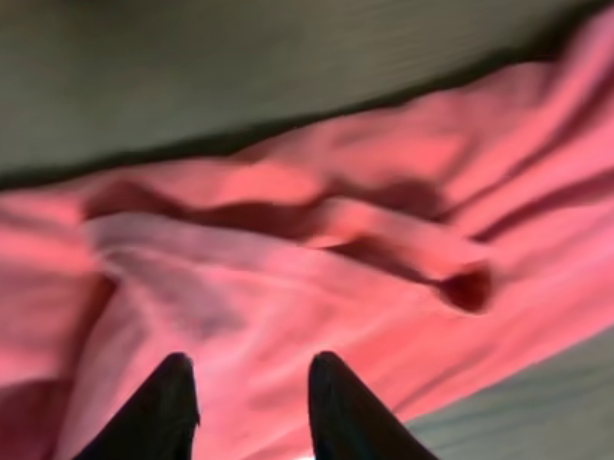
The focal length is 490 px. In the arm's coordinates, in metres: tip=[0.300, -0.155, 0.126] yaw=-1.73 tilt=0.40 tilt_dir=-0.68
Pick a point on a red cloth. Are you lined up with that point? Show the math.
Red cloth: at (218, 265)
Where the gripper would land: (194, 257)
Error right in the picture ≈ 0.011 m
Error up in the picture ≈ -0.004 m
Picture right, in the arm's axes = (cos(yaw), sin(yaw)) = (cos(-1.73), sin(-1.73)) = (-0.159, -0.987)
Picture up, in the arm's axes = (-sin(yaw), cos(yaw)) = (0.987, -0.159)
Move = error right × picture right + error up × picture up = 0.011 × (-0.159, -0.987) + (-0.004) × (0.987, -0.159) = (-0.006, -0.010) m
Goal = tip + move = (0.300, -0.155) + (-0.006, -0.010) = (0.294, -0.165) m
Length of the move = √((-0.006)² + (-0.010)²) = 0.012 m
Lined up (within 0.02 m)? 0.012 < 0.02, so yes
